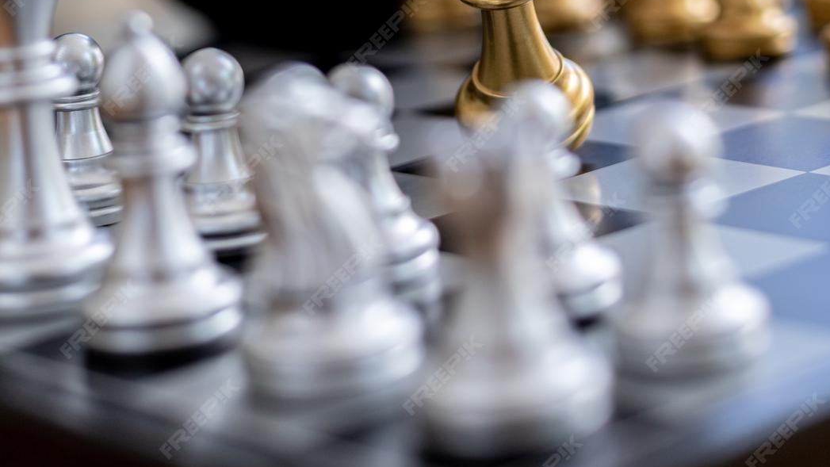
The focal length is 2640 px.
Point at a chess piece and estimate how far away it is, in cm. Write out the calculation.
Location: (508, 320)
Edges: (505, 108), (518, 450)
Apparent size = sqrt((518 - 505)^2 + (450 - 108)^2) = 342 px
Real size: about 4.8 cm
Depth = focal length * real size / apparent size = 2640 * 4.8 / 342 = 37.1 cm
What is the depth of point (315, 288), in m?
0.385
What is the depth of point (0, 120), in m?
0.444
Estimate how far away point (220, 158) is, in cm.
46.8
